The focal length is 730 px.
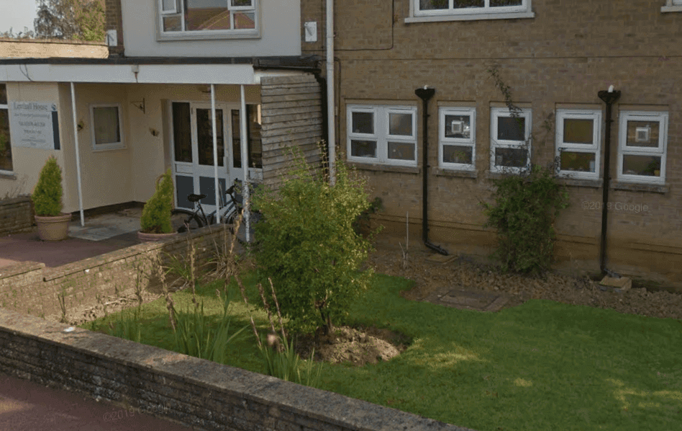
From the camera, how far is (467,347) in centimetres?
818

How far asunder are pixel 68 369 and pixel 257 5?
8.71m

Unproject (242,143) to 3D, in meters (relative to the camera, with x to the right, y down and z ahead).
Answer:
(-1.66, -1.22, 12.55)

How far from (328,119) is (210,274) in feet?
12.1

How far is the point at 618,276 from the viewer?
34.5ft

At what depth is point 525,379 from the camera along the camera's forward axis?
23.7 feet

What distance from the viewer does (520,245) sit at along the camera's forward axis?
35.0ft

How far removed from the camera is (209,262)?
11.2 meters

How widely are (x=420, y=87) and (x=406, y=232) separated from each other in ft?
8.20

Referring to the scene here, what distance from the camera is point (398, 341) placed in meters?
8.45

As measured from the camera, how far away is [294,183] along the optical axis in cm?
783

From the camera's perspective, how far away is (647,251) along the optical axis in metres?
10.3

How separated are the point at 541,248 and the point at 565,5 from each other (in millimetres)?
3608

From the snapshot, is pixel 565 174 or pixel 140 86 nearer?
pixel 565 174

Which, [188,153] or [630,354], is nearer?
[630,354]

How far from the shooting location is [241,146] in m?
13.7

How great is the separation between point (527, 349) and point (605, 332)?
1226mm

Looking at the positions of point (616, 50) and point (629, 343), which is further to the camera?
point (616, 50)

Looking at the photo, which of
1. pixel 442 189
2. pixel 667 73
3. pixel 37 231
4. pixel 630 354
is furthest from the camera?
pixel 37 231

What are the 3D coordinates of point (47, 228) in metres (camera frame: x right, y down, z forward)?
(-5.33, 0.23, 13.99)

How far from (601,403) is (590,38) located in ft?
18.9

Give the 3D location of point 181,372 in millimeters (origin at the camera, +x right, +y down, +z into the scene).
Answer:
(-1308, 1299, 6279)

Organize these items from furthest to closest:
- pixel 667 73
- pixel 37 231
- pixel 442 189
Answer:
1. pixel 37 231
2. pixel 442 189
3. pixel 667 73
